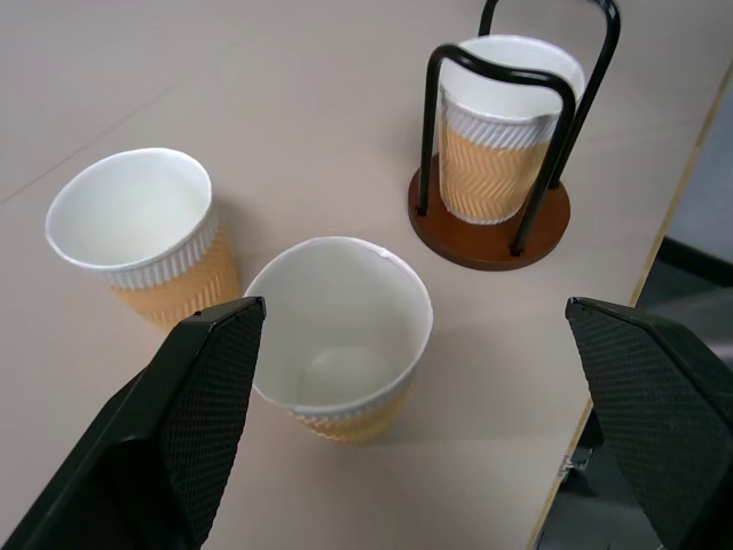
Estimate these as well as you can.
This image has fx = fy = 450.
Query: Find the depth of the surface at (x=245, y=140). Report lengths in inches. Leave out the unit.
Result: 14.4
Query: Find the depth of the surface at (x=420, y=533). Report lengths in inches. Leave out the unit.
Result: 8.4
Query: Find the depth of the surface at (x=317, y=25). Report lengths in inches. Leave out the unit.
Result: 17.7
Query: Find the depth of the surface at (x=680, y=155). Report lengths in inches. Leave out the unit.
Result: 12.6
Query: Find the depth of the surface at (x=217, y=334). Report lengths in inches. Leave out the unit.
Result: 3.0
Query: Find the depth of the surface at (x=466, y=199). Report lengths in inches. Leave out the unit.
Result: 10.9
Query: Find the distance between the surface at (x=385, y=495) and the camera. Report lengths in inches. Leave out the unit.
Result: 8.8
